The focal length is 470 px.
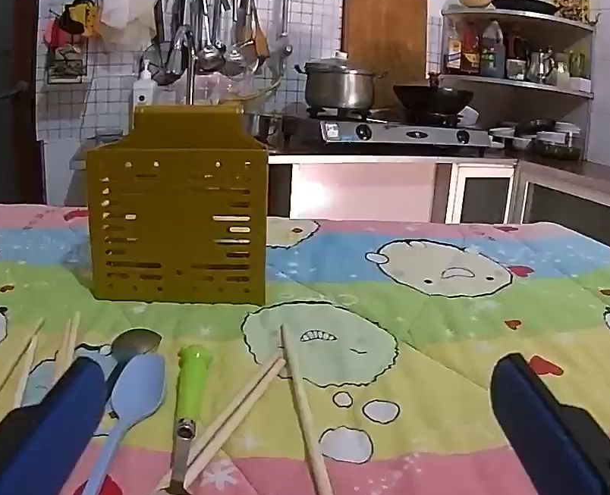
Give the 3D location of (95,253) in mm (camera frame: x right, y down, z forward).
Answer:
(-178, 7, 370)

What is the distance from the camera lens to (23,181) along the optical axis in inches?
60.14

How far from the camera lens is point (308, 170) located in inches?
53.77

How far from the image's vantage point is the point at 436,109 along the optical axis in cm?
162.0

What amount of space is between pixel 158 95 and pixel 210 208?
1400 millimetres

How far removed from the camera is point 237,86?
167.9cm

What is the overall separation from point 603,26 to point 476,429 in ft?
7.210

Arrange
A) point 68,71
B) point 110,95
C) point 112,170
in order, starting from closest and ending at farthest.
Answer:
point 112,170 → point 68,71 → point 110,95

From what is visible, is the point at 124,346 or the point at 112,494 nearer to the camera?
the point at 112,494

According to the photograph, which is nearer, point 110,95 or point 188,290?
point 188,290

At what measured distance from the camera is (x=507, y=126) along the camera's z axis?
215.8cm

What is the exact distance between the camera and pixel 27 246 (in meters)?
0.458

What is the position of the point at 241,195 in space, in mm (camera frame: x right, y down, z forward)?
(-50, -41, 369)

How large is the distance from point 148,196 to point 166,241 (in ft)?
0.131

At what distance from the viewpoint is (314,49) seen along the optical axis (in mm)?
1789

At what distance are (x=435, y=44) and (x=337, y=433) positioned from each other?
2128 millimetres

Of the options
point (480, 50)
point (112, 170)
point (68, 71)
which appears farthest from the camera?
point (480, 50)

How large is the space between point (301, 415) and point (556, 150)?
193.8 centimetres

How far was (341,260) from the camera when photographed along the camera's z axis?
0.488 meters

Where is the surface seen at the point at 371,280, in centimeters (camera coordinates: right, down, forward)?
(6.3, 3.2, 44.4)

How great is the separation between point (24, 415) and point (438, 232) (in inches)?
21.72

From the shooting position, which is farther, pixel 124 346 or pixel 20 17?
pixel 20 17

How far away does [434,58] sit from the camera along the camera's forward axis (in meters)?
2.013
